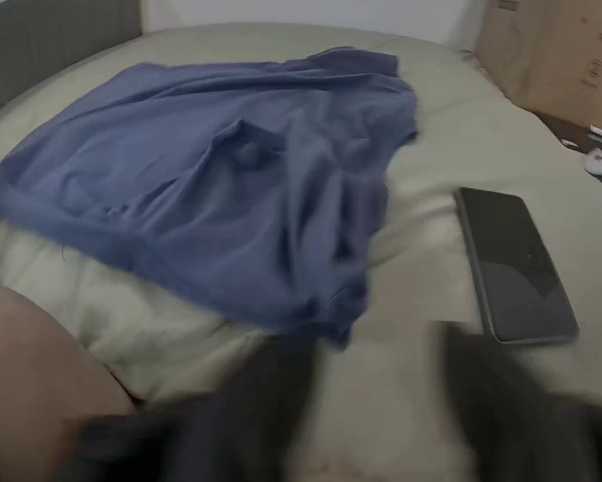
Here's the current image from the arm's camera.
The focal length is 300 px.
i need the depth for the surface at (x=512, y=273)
6.7 in
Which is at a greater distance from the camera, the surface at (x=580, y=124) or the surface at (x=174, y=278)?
The surface at (x=580, y=124)
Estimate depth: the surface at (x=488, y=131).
12.7 in
